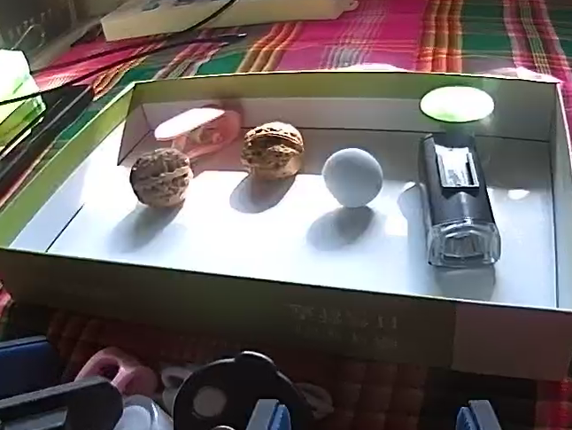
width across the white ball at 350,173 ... 2.5 cm
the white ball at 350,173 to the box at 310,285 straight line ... 8.2 cm
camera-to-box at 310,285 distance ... 15.9 cm
